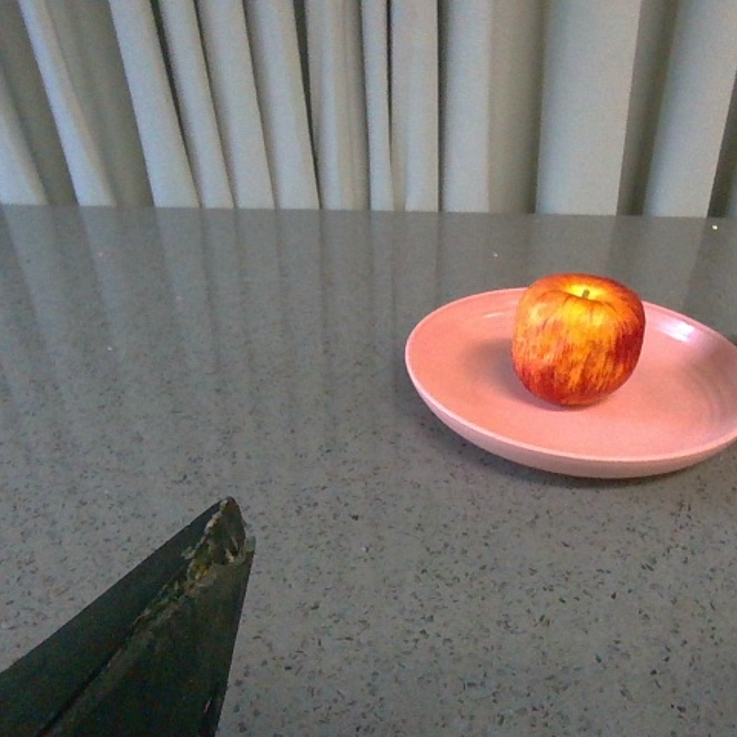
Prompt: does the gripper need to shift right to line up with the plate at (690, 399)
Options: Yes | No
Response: Yes

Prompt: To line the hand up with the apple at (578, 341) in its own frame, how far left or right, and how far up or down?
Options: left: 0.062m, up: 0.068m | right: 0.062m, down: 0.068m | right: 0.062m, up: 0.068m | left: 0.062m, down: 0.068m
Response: right: 0.062m, down: 0.068m

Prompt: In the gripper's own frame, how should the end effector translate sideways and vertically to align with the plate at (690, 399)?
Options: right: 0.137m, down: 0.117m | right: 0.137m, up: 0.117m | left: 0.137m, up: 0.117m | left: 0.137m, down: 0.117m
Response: right: 0.137m, down: 0.117m

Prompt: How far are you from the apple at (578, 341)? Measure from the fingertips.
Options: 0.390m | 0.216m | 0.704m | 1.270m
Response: 0.216m

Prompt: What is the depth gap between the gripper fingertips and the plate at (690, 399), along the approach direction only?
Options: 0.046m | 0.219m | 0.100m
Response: 0.219m

